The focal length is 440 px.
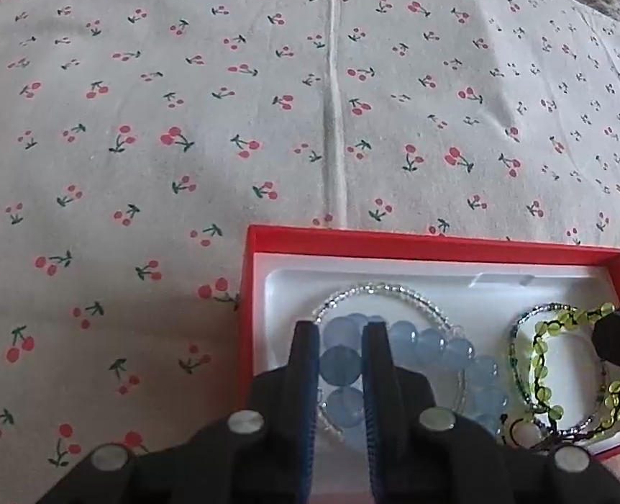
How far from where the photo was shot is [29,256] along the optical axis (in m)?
0.17

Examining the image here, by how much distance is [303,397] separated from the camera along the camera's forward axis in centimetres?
8.9

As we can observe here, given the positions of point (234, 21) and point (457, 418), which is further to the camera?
point (234, 21)

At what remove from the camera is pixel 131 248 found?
187 mm

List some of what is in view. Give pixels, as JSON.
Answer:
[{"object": "green bead bracelet", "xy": [544, 371]}]

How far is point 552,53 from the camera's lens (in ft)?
1.05

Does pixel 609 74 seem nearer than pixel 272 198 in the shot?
No

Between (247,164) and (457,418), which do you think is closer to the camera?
(457,418)

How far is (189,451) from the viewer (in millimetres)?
72

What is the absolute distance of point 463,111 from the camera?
10.74 inches

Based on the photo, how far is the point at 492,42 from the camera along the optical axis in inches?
11.75

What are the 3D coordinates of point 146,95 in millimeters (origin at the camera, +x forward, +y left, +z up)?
(230, 94, 88)

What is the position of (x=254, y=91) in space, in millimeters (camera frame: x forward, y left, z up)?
(247, 34, 94)

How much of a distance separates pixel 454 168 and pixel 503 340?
0.11m

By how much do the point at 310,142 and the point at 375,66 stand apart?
0.304 ft

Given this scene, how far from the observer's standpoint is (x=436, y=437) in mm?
72

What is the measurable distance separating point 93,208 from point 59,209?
18 mm

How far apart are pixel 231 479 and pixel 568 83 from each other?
0.39m
